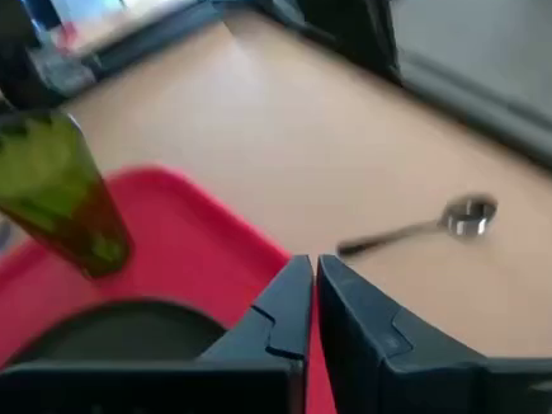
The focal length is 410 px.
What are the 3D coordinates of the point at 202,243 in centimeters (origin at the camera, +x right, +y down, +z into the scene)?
(-8.2, 4.1, 46.6)

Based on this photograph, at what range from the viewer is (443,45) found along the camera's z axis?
2292mm

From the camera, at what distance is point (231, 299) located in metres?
0.42

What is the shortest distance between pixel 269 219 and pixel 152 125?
0.24 metres

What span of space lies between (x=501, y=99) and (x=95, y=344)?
7.025ft

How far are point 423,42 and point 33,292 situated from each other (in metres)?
2.40

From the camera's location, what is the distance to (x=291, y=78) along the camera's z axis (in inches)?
24.74

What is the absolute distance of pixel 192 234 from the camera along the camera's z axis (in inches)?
18.66

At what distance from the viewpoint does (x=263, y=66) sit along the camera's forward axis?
0.65 metres

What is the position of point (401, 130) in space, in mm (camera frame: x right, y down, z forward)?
(166, -102, 544)

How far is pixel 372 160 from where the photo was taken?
1.700ft

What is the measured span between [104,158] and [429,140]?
1.423 feet

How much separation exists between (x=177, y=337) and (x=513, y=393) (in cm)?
39.7

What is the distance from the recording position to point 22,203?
0.33 metres

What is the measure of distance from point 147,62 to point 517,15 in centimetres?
248.5

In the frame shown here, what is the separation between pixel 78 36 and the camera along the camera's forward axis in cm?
74.6

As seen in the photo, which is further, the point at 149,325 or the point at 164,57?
the point at 164,57

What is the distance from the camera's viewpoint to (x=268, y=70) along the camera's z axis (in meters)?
0.65

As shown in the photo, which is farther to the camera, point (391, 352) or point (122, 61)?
point (122, 61)

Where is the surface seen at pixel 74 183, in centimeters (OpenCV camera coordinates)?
(-16.8, -2.0, 34.7)

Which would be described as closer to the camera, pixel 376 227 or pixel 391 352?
pixel 391 352

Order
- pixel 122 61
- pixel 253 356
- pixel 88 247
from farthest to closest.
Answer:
pixel 122 61, pixel 88 247, pixel 253 356

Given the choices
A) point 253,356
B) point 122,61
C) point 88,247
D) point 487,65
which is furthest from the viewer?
point 487,65
